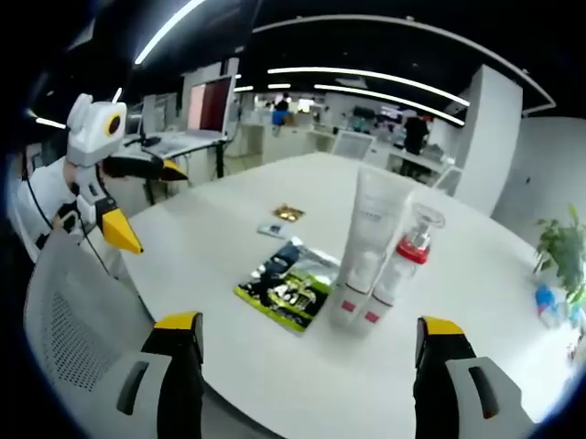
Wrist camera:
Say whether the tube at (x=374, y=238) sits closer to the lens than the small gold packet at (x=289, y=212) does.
Yes
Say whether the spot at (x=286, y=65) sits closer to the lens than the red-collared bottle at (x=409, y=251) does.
No
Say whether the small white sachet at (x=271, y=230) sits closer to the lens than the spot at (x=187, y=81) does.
Yes
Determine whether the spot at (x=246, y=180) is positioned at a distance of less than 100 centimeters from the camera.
Yes
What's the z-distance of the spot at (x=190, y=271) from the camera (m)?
0.273
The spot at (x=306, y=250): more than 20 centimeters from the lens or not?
Yes
